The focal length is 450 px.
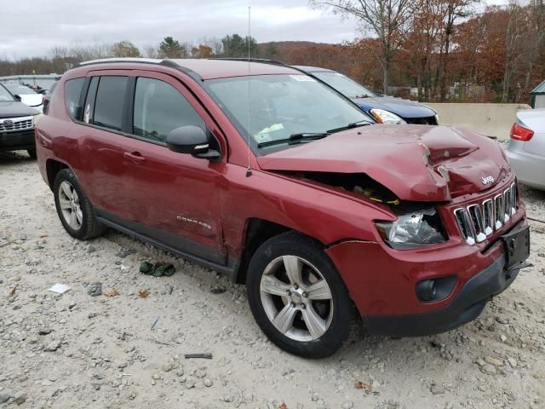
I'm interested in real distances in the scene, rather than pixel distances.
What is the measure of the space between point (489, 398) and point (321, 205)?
143 centimetres

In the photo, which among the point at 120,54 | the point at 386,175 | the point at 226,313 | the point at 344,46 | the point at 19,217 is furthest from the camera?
the point at 120,54

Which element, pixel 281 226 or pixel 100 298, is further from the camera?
pixel 100 298

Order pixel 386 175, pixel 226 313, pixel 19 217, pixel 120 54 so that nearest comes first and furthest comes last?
pixel 386 175
pixel 226 313
pixel 19 217
pixel 120 54

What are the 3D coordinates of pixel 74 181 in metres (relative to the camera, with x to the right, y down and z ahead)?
(-2.02, -0.23, 4.63)

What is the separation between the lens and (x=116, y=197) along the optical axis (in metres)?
4.03

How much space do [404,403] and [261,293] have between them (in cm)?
106

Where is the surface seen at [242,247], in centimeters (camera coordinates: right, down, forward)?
(-20, 29, 303)

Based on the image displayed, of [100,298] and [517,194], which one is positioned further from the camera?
[100,298]

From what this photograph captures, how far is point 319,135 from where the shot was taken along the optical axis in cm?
332

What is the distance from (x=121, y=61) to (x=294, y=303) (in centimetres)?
273

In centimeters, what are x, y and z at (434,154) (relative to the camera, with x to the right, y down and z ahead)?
(96, -30, 269)

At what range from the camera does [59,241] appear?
499cm

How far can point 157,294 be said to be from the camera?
3.80m

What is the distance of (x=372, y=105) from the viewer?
8023 millimetres

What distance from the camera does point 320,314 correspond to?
2.81 metres

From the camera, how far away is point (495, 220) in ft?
8.86

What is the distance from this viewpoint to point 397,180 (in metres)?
2.35

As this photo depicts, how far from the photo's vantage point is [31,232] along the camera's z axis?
209 inches

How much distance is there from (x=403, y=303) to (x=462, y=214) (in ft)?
1.93

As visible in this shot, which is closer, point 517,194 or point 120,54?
point 517,194

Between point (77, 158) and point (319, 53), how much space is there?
108ft

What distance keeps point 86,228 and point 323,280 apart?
10.1 ft
